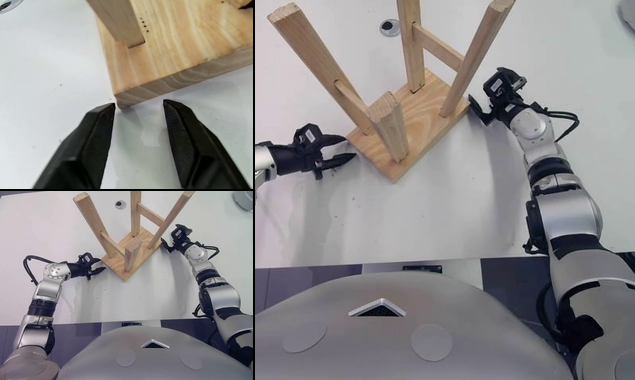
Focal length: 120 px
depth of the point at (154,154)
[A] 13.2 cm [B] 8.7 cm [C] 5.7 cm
B
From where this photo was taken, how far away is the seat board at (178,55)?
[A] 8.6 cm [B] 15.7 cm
A
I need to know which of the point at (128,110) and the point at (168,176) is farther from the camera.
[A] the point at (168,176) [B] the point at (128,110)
B
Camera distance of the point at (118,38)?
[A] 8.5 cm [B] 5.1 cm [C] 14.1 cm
A
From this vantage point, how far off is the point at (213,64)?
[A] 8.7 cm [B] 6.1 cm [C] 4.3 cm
A
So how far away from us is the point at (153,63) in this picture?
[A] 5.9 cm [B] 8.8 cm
B
